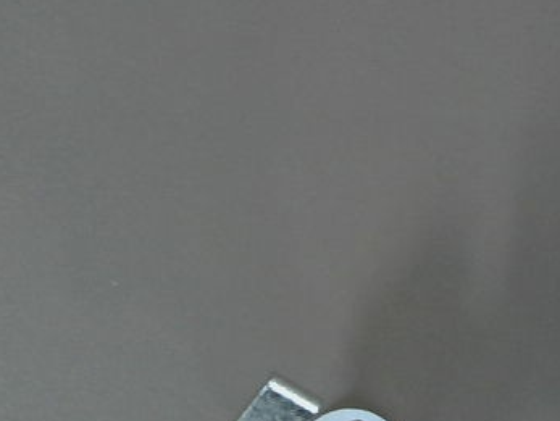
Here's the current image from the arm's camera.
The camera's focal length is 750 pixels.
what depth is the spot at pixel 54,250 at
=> 222 millimetres
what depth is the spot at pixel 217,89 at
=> 213 millimetres
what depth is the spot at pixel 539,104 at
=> 205 millimetres
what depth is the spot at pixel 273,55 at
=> 211 millimetres
